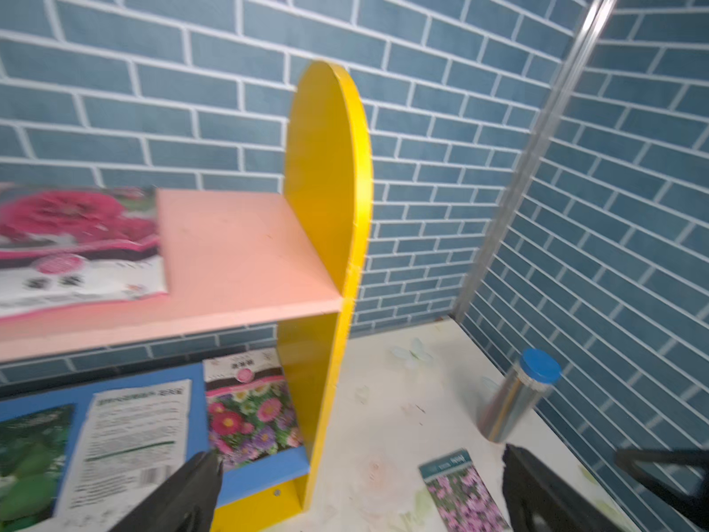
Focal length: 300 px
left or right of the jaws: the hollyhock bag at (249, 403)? Left.
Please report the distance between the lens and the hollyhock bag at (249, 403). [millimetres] 430 millimeters.
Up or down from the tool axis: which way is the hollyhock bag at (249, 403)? Down.
